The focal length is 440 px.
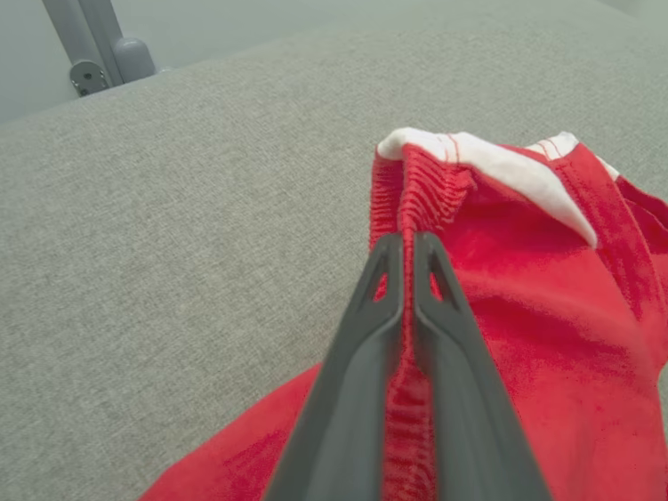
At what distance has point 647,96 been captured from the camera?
12.31 inches

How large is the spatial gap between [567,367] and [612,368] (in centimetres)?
1.4

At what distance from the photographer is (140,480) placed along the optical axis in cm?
15.7

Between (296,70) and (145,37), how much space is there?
0.353m

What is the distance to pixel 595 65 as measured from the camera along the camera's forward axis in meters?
0.338

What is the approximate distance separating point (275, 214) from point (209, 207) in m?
0.033

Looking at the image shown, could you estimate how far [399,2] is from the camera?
2.461ft

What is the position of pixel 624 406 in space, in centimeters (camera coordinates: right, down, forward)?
(8.4, 4.6, 11.8)

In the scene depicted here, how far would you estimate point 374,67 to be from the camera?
318mm

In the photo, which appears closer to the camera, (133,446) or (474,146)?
(474,146)

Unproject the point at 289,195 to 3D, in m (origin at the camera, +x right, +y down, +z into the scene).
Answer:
(-0.023, -0.029, 0.233)

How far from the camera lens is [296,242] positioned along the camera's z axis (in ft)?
0.703

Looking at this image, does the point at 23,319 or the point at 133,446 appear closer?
the point at 133,446

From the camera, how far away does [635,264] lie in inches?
5.98

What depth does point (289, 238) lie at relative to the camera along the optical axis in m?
0.216

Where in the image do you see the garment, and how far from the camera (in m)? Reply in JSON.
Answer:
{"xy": [564, 318], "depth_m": 0.120}

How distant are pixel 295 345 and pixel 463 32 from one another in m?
0.320
